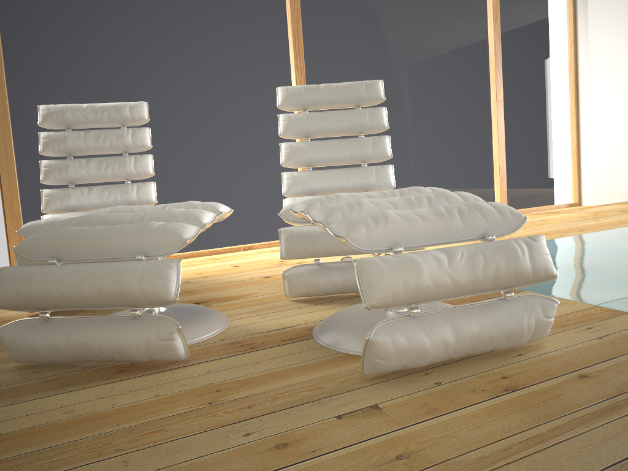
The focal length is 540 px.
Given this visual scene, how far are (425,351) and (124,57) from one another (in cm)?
284

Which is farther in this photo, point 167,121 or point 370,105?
point 167,121

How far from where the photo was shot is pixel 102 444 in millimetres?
1093

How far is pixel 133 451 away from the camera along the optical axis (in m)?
1.06

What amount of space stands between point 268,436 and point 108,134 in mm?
2270

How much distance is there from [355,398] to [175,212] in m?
0.87

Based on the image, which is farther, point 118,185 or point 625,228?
point 625,228

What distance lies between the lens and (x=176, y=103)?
351 centimetres

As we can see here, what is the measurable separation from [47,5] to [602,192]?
480cm

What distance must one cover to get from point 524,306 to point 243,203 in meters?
2.57

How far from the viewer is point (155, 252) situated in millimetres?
1581

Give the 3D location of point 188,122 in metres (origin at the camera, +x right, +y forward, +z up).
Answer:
(-0.82, 3.55, 0.63)

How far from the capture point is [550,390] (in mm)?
1194

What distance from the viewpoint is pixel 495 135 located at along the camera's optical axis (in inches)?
185

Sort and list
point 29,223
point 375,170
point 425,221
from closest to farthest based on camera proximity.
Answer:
point 425,221, point 29,223, point 375,170

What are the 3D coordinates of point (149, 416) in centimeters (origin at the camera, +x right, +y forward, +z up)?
(-36, 121, -44)

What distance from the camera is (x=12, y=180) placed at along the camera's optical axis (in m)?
3.11

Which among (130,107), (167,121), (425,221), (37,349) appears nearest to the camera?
(425,221)

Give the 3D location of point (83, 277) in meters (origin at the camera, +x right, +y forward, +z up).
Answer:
(-0.64, 1.50, -0.16)

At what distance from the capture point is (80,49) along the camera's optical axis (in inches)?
128

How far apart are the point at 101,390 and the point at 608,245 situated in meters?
2.67

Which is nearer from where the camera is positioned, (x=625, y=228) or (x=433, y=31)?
(x=625, y=228)

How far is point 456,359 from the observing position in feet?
4.67
